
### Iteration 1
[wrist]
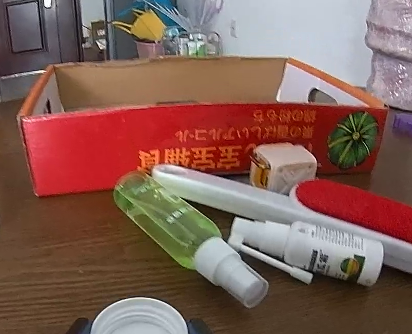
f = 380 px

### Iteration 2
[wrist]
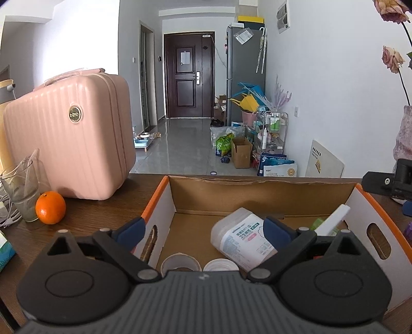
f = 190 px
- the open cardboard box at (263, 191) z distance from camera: 29 centimetres
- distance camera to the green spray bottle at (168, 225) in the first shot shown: 23 centimetres
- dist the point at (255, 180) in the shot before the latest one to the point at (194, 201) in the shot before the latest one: 5 centimetres
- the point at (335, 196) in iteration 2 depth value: 28 centimetres
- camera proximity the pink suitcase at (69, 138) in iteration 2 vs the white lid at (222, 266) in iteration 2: The white lid
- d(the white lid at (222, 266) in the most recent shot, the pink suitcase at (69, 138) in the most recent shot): 30 centimetres
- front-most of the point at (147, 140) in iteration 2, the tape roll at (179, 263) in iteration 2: The tape roll at (179, 263) in iteration 2
